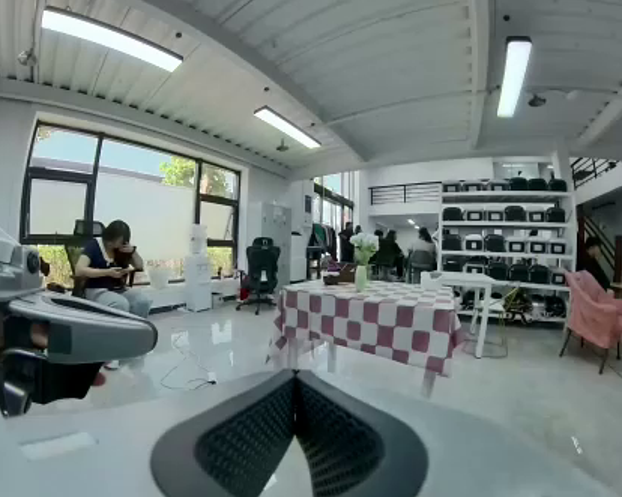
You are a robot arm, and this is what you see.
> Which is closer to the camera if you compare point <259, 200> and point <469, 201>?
point <469, 201>
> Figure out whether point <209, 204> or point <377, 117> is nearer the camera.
point <377, 117>
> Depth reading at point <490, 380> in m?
1.40
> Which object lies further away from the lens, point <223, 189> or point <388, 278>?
point <388, 278>
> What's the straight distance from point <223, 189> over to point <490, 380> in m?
4.74
